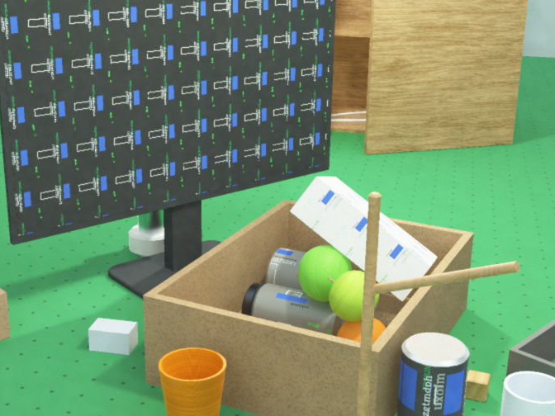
**Depth reading at point 134,206? [feet] Round it. Say it as you would aloud.**
four feet

**i need the depth for point 333,280
[feet] Round it. Say it as you would aloud.**
four feet

**how far apart the block at pixel 113,336 and the monitor at pixel 156,111
[feet] Round it. Say it as you would aloud.**
one foot

